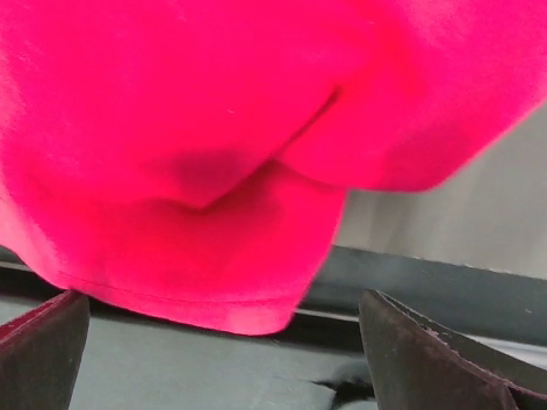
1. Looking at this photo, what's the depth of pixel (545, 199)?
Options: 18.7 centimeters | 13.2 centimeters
13.2 centimeters
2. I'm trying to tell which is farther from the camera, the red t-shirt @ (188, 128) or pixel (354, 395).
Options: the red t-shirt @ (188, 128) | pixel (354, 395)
pixel (354, 395)
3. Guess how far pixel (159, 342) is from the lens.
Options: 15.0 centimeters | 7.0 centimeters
15.0 centimeters
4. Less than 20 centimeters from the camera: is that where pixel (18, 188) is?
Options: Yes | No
Yes
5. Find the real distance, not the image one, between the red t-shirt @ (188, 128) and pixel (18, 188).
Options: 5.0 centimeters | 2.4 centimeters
5.0 centimeters
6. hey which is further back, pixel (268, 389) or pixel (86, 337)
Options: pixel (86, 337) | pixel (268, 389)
pixel (268, 389)
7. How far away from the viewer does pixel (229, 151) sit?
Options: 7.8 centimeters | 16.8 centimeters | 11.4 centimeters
11.4 centimeters
